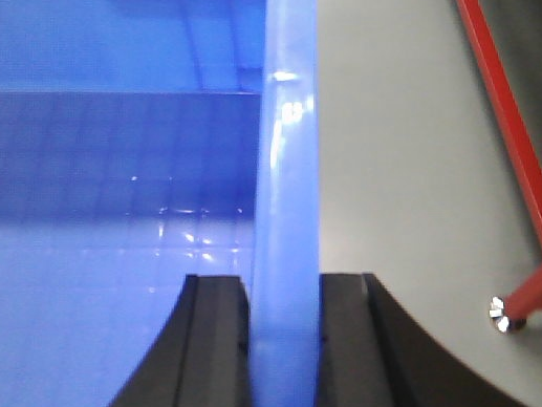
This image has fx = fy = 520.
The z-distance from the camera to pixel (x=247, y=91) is 316 mm.
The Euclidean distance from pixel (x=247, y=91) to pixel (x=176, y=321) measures 237 mm.
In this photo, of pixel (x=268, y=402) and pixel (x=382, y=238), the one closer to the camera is pixel (x=268, y=402).
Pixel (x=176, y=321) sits 97 mm from the camera.
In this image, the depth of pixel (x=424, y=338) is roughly 87 mm.
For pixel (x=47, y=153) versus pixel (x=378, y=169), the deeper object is pixel (x=378, y=169).
